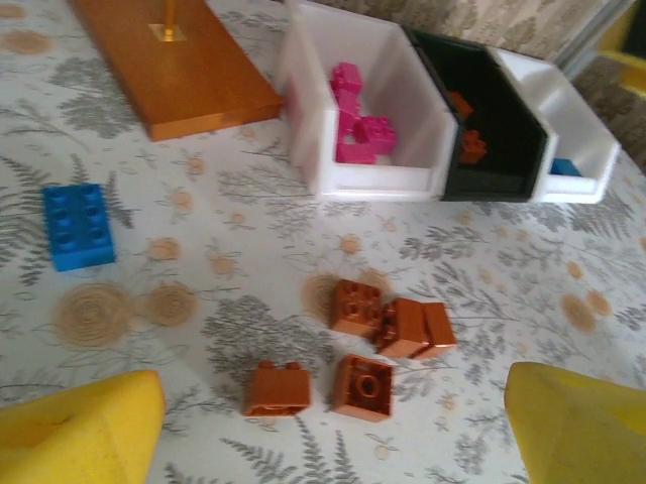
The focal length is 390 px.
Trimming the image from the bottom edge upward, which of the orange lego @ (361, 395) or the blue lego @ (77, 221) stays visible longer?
the blue lego

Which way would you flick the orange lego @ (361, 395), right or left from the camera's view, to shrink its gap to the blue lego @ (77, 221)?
left

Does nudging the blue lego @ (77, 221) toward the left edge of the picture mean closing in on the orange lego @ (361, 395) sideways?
no

